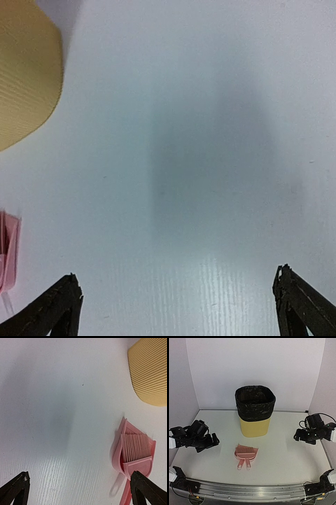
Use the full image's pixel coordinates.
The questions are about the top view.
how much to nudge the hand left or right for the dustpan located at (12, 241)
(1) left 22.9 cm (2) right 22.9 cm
(1) left 22.9 cm

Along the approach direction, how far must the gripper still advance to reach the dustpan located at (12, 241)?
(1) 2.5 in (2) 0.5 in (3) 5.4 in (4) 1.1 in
(3) 5.4 in

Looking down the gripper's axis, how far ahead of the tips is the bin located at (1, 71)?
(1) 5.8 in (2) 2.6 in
(1) 5.8 in

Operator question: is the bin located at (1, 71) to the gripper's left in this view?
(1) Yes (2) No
(1) Yes

